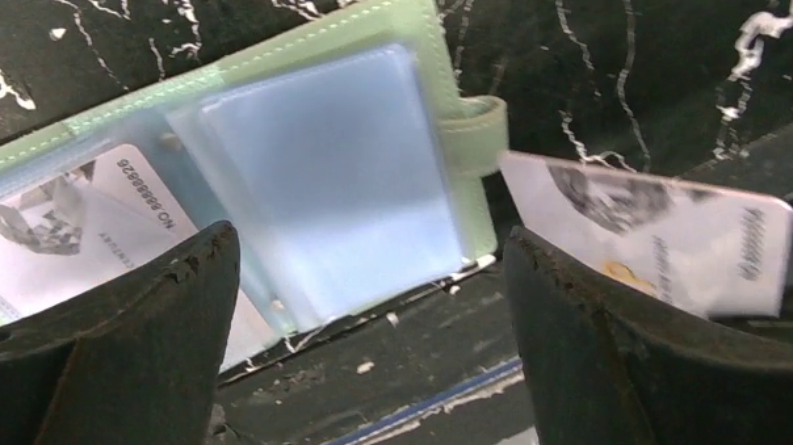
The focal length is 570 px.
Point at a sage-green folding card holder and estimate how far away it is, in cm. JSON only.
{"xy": [390, 19], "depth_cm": 14.9}
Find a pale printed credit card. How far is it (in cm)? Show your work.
Pixel: (692, 240)
Endpoints: (522, 217), (787, 265)
Apparent size = √((787 − 522)² + (265 − 217)²) = 269 px
Actual size ≈ 5.5 cm
Depth = focal length × actual size / apparent size = 570 × 5.5 / 269 = 11.7 cm
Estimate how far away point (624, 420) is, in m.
0.077
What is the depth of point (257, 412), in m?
0.234
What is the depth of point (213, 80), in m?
0.148
